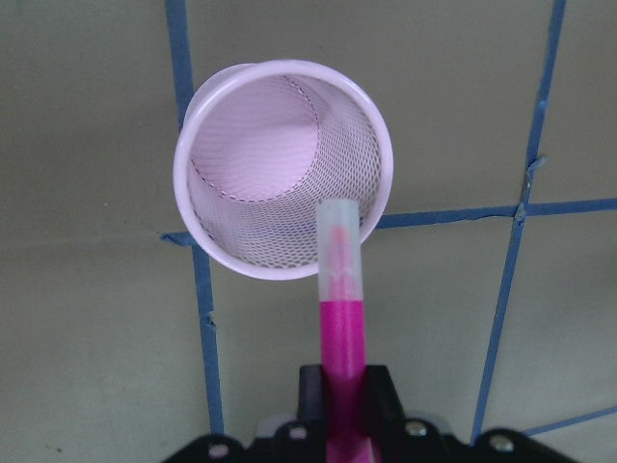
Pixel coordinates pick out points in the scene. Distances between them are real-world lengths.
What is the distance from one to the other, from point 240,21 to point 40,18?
98mm

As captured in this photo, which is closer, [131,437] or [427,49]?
[427,49]

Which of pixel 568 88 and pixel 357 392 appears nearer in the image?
pixel 357 392

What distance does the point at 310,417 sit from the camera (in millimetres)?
122

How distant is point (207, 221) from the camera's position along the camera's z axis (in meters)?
0.195

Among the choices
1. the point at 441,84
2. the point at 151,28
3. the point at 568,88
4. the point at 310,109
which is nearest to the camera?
the point at 151,28

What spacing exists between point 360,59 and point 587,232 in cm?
24.9

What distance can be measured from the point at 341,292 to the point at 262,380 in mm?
213

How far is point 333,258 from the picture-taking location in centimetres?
15.6

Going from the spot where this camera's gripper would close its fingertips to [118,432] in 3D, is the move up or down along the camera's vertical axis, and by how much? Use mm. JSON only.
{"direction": "down", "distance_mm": 87}

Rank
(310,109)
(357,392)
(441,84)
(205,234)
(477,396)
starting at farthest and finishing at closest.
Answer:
(477,396) → (441,84) → (310,109) → (205,234) → (357,392)

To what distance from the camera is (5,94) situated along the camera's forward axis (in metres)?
0.226

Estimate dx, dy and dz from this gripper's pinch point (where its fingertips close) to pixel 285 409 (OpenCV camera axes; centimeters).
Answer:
(-3.1, 8.4, 19.6)

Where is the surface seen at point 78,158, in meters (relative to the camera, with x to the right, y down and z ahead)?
(-0.128, -0.040, 0.246)

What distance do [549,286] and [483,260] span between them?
0.258ft

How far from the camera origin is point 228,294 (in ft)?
0.996

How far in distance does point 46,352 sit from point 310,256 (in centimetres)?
19.7

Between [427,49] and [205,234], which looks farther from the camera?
[427,49]

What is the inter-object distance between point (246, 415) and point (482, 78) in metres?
0.297

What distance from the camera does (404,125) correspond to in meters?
0.291

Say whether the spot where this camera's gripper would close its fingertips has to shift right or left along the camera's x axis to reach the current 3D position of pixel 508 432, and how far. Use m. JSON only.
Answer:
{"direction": "right", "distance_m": 0.035}

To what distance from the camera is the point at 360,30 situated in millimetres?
261

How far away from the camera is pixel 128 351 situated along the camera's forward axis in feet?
0.983

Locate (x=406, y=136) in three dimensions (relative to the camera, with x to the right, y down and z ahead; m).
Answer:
(0.063, -0.062, 0.294)

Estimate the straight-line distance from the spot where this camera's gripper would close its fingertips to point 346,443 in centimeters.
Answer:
2.3

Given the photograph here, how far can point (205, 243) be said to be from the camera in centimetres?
17.9

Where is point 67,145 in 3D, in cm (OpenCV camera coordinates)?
(-13.1, -4.7, 24.2)
